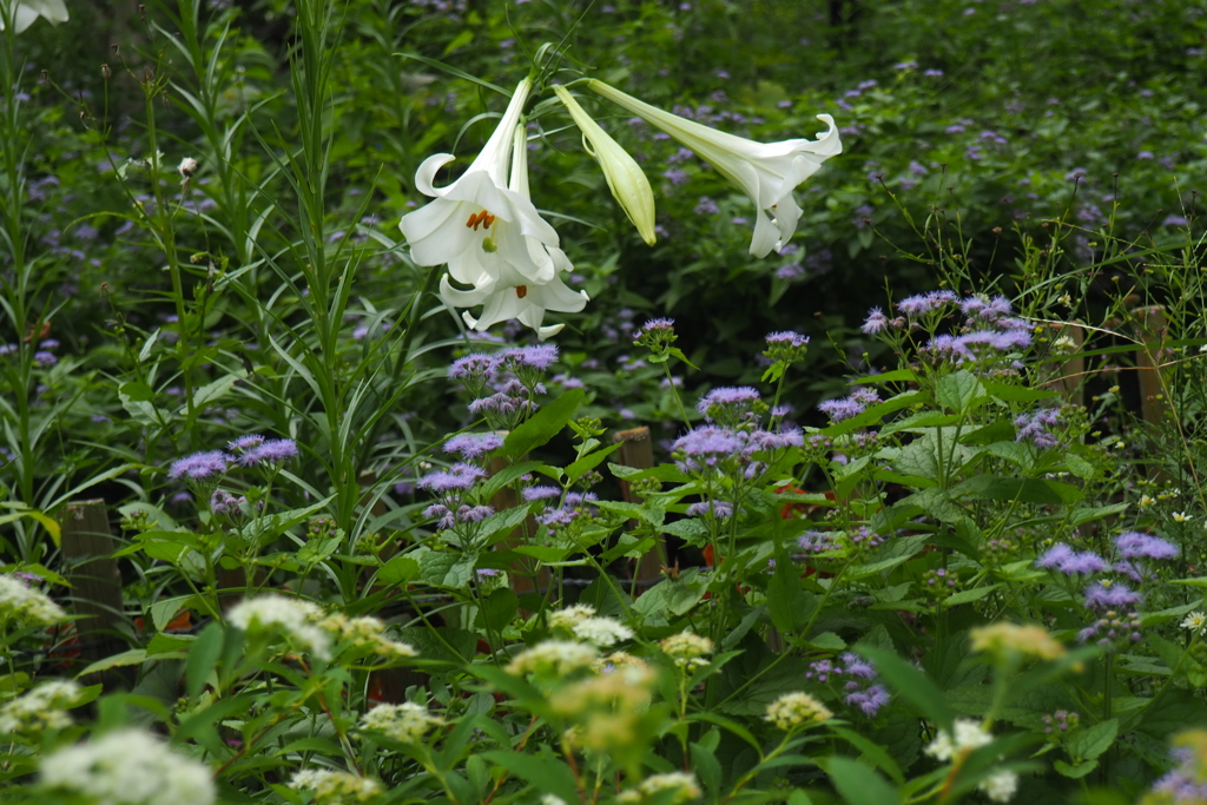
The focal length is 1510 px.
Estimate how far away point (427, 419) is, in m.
2.517
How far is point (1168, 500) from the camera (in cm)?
151.3
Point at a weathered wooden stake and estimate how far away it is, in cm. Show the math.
Location: (94, 580)
Opposite edges: (83, 502), (111, 678)
Size in the image = sqrt((111 - 83)^2 + (678 - 502)^2) = 178 px
Physical size: about 21.9 cm
Distance = focal length * physical size / size in the image = 1510 * 21.9 / 178 = 185.8 cm
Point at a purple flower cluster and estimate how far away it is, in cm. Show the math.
Location: (731, 449)
Opposite edges: (673, 454), (804, 442)
Size in the image = sqrt((804 - 673)^2 + (454 - 442)^2) = 132 px
Physical size: about 10.3 cm
Distance = focal length * physical size / size in the image = 1510 * 10.3 / 132 = 117.8 cm
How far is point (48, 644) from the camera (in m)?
1.823
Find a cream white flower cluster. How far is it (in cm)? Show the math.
Location: (531, 245)
Opposite edges: (410, 249), (838, 140)
Size in the image = sqrt((838 - 410)^2 + (249 - 140)^2) = 442 px
Physical size: about 40.3 cm
Distance = focal length * physical size / size in the image = 1510 * 40.3 / 442 = 137.7 cm
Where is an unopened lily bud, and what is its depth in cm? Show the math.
Location: (617, 169)
Opposite edges: (564, 87), (654, 239)
Size in the image = sqrt((654 - 564)^2 + (239 - 87)^2) = 177 px
Physical size: about 15.6 cm
Distance = focal length * physical size / size in the image = 1510 * 15.6 / 177 = 133.1 cm
